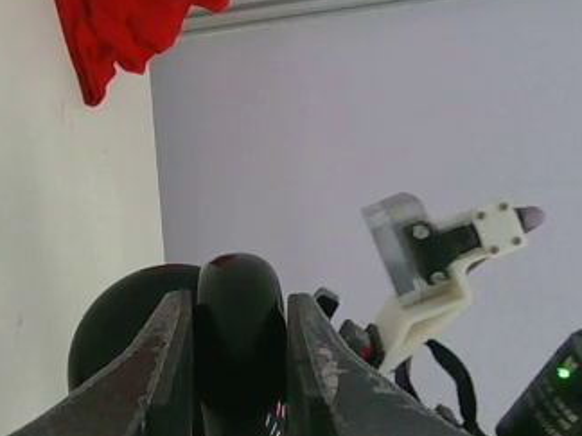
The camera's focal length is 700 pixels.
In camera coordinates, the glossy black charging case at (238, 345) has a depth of 13.8 cm.
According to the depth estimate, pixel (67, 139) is 50.6 cm from the camera.
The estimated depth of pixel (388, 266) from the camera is 27.8 cm.
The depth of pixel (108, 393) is 9.1 cm.
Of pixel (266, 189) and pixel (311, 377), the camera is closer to pixel (311, 377).
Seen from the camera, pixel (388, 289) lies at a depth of 80.6 cm.
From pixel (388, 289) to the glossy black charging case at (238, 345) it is 68.1 cm.
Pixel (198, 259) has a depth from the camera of 83.0 cm.
